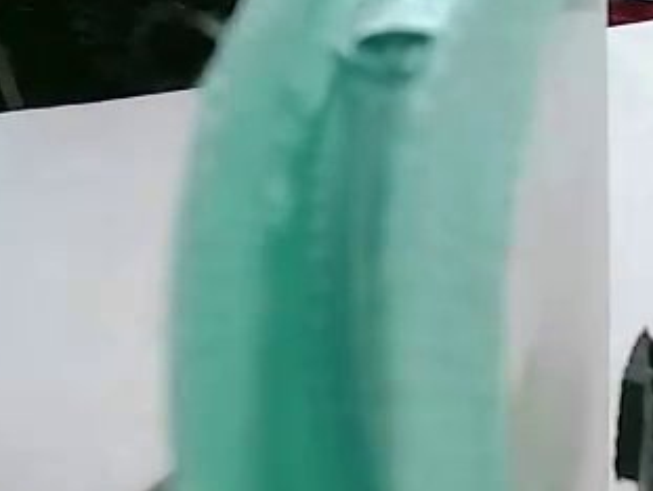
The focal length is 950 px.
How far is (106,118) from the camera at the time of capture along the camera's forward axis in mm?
496

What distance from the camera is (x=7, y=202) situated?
44.7 centimetres

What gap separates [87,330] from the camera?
373mm

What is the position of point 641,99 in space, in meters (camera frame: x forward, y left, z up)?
(0.455, -0.156, 0.072)

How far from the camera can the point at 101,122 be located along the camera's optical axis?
1.616ft

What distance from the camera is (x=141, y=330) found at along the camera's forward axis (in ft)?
1.205

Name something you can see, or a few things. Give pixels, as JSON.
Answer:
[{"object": "zip slider", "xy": [393, 49]}, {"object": "pouch", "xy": [393, 200]}]

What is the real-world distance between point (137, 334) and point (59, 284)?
1.96 inches

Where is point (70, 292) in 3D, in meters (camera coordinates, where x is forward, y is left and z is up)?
(0.391, 0.100, -0.018)

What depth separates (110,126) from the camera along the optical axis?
1.601 feet

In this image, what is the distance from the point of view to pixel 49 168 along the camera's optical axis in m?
0.465

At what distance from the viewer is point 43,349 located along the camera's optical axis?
14.47 inches
